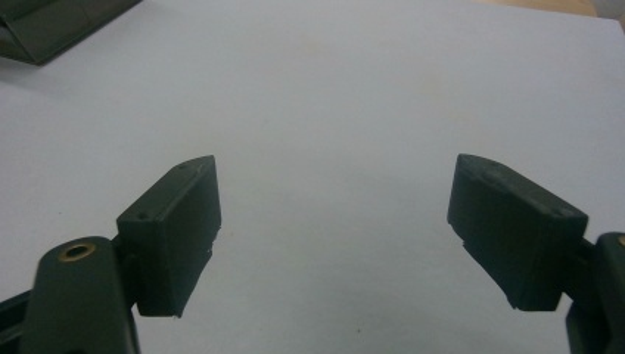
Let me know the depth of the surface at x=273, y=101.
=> 232 millimetres
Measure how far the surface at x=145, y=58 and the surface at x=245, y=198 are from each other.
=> 176 millimetres
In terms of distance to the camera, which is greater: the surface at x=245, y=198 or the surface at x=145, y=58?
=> the surface at x=145, y=58
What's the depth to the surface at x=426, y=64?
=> 261 millimetres
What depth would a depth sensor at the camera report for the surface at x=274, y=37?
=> 287 millimetres
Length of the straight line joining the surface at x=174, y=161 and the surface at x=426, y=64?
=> 208 millimetres
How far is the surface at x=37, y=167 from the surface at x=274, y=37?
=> 203 millimetres
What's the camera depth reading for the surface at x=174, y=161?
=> 196 millimetres
